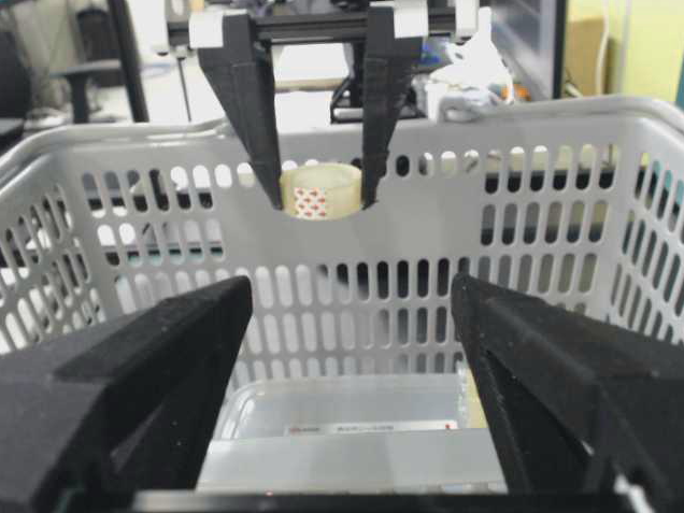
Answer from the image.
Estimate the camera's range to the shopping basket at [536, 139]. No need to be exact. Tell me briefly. The shopping basket at [536, 139] sits about 0.37 m away.
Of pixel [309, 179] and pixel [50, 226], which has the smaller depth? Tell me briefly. Pixel [309, 179] is closest.
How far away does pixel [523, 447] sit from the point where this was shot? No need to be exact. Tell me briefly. It's about 0.12 m away.
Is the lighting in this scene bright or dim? Bright
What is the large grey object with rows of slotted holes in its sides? It is a plastic basket.
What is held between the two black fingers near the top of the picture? A roll of tape
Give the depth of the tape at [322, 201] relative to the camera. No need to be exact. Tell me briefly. That's 0.27 m.
